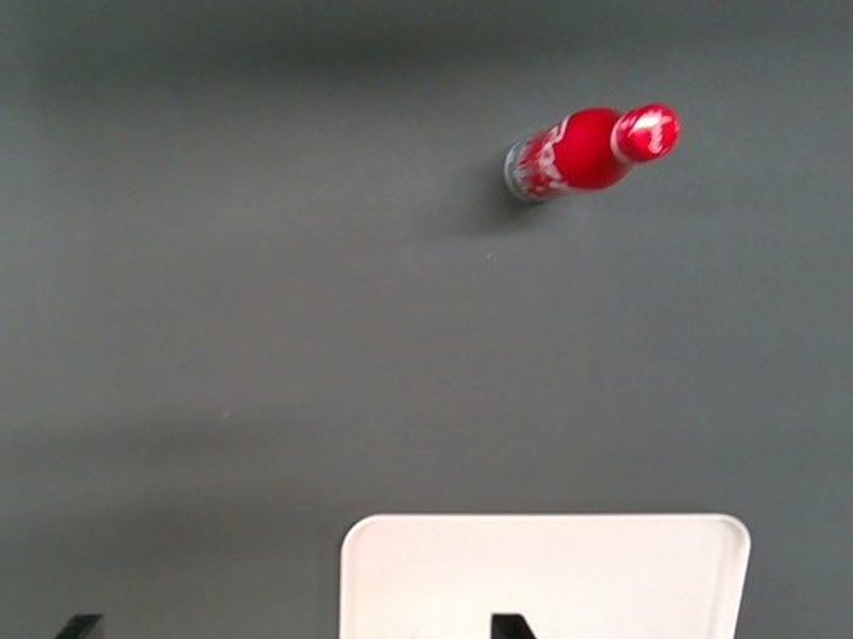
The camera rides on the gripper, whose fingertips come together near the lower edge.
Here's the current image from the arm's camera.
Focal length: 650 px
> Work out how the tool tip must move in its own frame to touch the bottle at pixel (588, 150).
right by 16.3cm, up by 17.5cm, forward by 26.1cm
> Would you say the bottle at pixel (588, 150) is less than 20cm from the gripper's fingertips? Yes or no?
no
